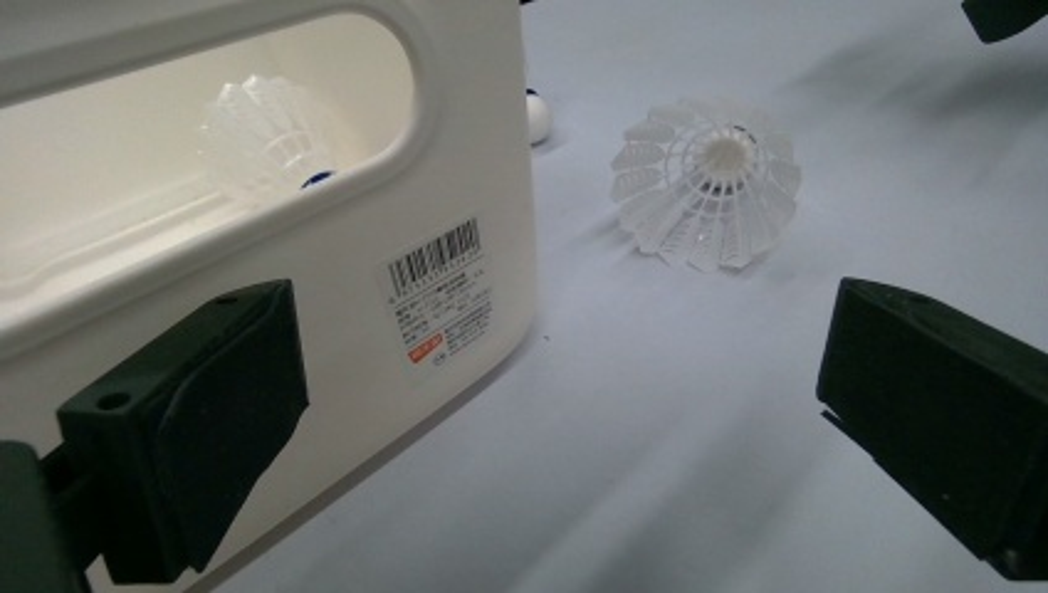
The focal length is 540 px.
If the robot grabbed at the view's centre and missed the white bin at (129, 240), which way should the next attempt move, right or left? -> Left
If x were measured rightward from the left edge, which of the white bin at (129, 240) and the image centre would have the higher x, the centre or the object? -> The centre
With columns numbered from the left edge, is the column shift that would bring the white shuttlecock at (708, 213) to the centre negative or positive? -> Negative
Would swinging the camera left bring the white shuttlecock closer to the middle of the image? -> No
